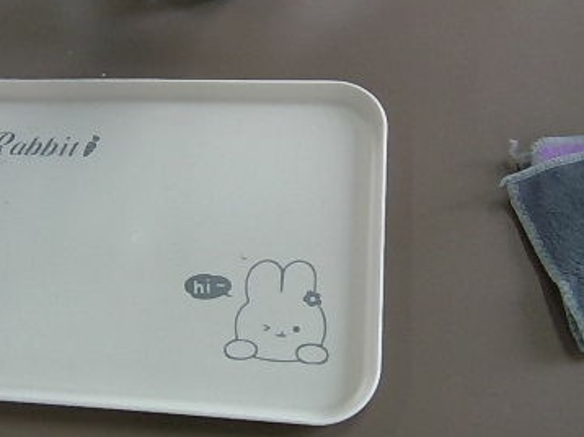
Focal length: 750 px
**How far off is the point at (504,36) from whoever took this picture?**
513 millimetres

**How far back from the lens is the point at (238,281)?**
451 millimetres

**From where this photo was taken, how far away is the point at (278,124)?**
496 millimetres

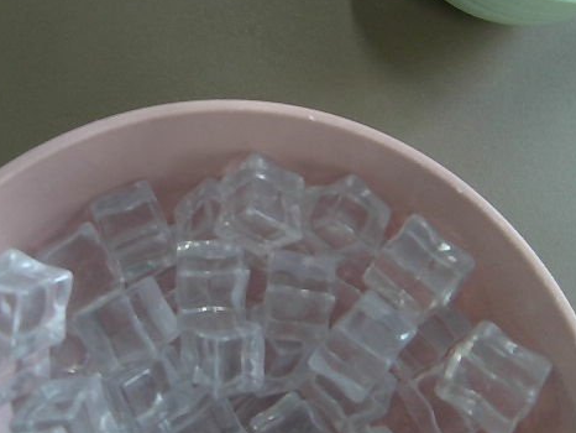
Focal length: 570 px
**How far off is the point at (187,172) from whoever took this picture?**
179 millimetres

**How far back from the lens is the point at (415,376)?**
181 millimetres

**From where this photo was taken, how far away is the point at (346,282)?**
183 millimetres

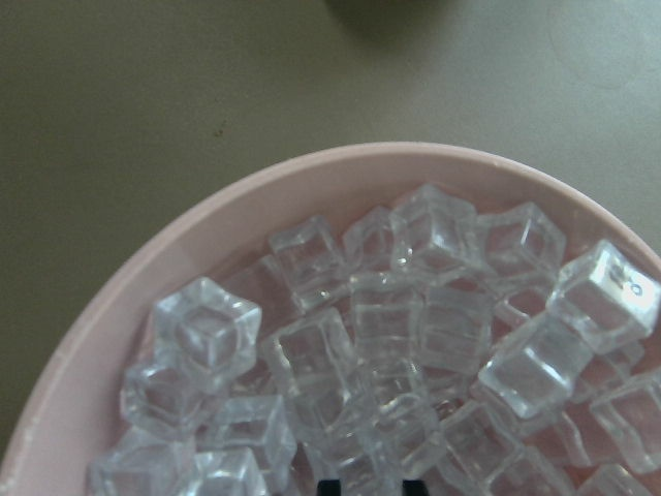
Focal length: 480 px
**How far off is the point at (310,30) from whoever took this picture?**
245 millimetres

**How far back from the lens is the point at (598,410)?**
146 millimetres

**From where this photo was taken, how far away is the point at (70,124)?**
207 millimetres

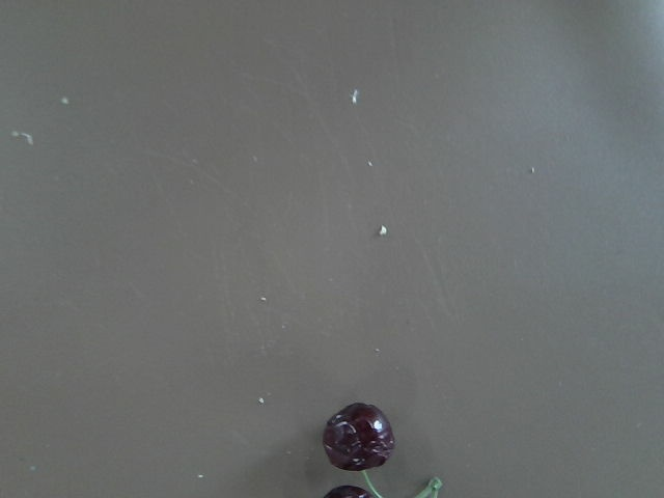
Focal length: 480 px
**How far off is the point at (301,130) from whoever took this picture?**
239 millimetres

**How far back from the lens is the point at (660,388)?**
218 millimetres

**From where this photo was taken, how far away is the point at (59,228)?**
231 millimetres

